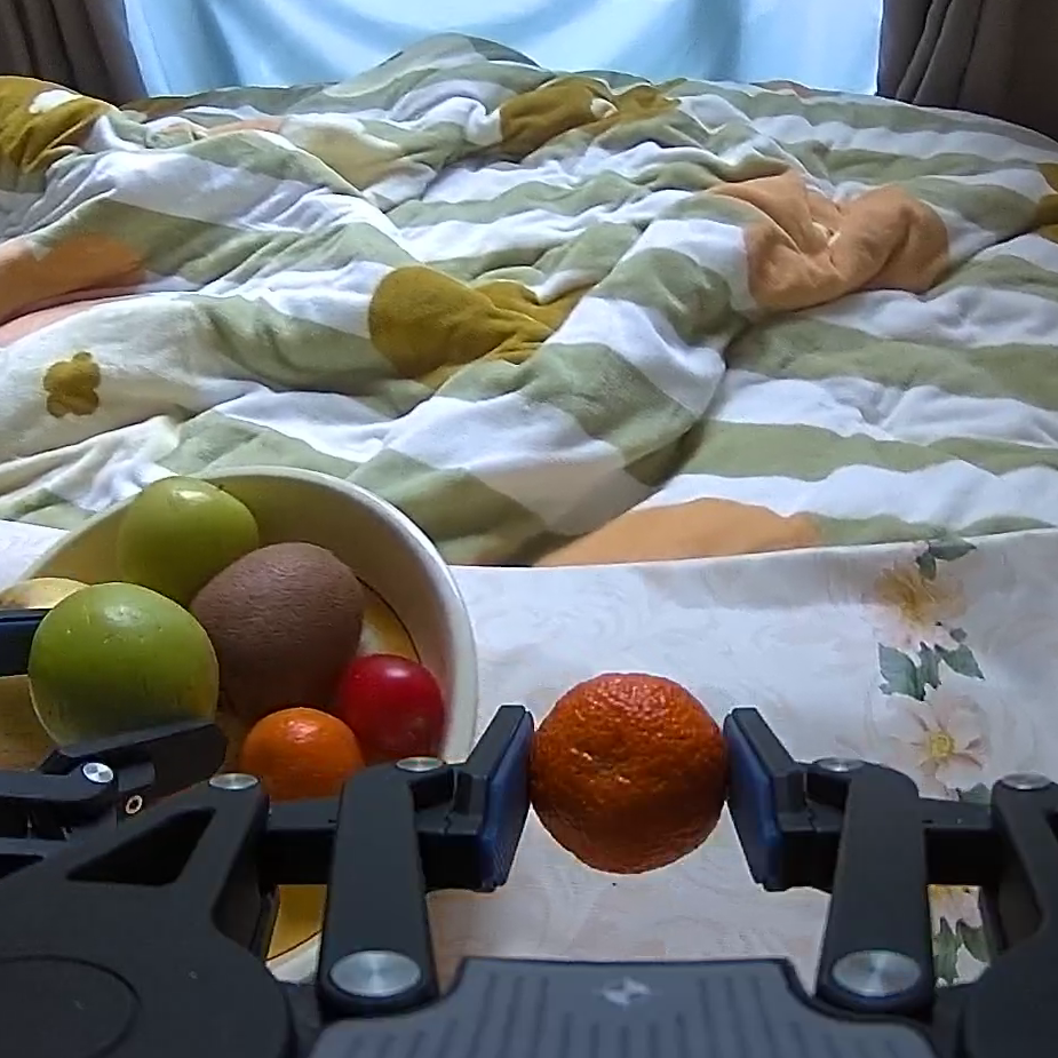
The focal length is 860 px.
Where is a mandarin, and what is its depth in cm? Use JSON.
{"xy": [626, 786], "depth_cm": 11.7}
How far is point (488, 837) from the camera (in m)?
0.09
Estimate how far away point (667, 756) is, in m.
0.12
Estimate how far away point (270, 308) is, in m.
0.68
